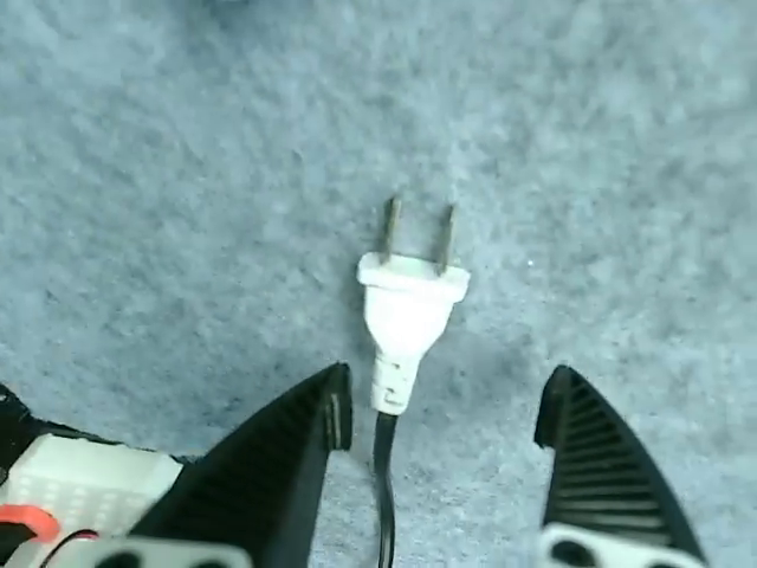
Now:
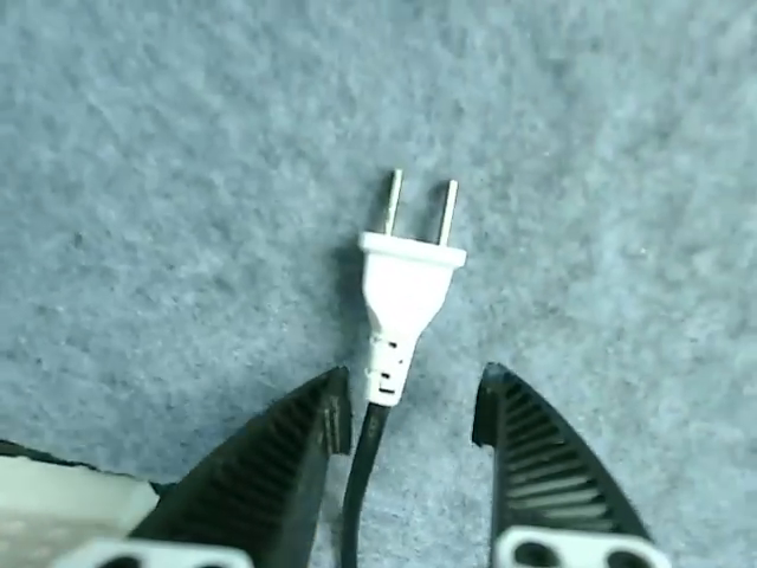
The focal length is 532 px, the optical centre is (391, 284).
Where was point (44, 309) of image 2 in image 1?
[50, 342]
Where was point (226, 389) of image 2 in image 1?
[196, 393]
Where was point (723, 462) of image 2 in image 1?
[684, 450]
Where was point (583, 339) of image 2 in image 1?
[491, 346]
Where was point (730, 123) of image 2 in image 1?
[596, 123]
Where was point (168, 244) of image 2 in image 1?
[108, 292]
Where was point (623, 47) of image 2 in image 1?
[442, 64]
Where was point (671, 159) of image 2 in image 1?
[533, 171]
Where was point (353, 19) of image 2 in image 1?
[167, 91]
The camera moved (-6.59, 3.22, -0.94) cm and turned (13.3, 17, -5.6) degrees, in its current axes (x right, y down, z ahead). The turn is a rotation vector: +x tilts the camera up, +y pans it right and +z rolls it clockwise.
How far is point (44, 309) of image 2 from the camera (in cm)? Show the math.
Same point in image 1: (50, 342)
Lens distortion: small
Without the rotation = (50, 342) rotated by (-13.3, -17, 5.6) degrees = (-282, 456)
Disparity in x = -282 - 44 = -326 px
Pixels from centre = -282 - 391 = -673 px
Depth = (focal length * move right - pixels from centre * move ahead) / disparity = (532 * (-6.59) - (-673) * (-0.94)) / (-326) = (-3505.88 - 632.62) / (-326) = -4138.5 / (-326) = 12.7 cm
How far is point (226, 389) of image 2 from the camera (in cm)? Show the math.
Same point in image 1: (196, 393)
Lens distortion: small
Without the rotation = (196, 393) rotated by (-13.3, -17, 5.6) degrees = (-61, 532)
Disparity in x = -61 - 226 = -287 px
Pixels from centre = -61 - 391 = -452 px
Depth = (focal length * move right - pixels from centre * move ahead) / disparity = (532 * (-6.59) - (-452) * (-0.94)) / (-287) = (-3505.88 - 424.88) / (-287) = -3930.76 / (-287) = 13.7 cm
